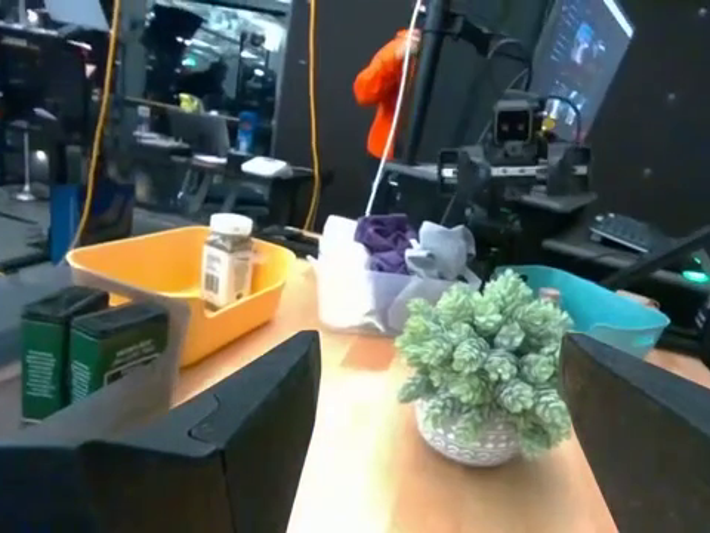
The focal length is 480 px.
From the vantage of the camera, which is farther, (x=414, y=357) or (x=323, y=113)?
(x=323, y=113)

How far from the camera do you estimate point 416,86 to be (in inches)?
44.91

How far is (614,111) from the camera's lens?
2478 mm

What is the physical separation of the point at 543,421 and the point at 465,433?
55mm

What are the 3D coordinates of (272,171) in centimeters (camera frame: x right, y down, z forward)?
(-37.3, -43.8, 223.5)

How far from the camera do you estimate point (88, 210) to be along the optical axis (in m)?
2.636

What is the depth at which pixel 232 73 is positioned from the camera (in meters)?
3.572

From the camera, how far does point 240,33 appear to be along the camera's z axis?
3.495m

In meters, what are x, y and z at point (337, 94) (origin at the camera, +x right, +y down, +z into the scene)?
(-0.084, -0.894, 2.504)

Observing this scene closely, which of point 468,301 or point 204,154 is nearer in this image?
point 468,301

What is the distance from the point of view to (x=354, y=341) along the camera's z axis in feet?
1.806

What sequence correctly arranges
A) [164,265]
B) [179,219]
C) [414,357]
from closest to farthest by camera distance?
[414,357]
[164,265]
[179,219]

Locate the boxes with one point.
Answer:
[95,356]

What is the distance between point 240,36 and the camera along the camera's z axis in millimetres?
3500

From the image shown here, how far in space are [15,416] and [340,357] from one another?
0.908 feet

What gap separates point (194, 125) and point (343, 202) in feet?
2.856

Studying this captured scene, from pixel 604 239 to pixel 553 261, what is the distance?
16.6cm

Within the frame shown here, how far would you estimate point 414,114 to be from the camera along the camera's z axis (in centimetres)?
116.5
